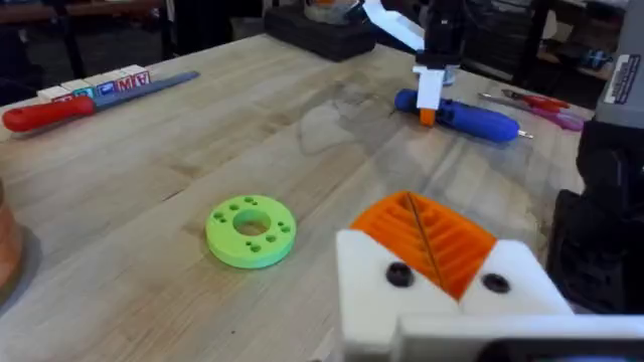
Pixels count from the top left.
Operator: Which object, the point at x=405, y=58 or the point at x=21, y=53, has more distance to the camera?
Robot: The point at x=21, y=53
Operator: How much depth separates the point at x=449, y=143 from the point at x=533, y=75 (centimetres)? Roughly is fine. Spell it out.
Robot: One hundred twelve centimetres
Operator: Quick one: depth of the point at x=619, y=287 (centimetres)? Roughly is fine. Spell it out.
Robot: Thirty-six centimetres
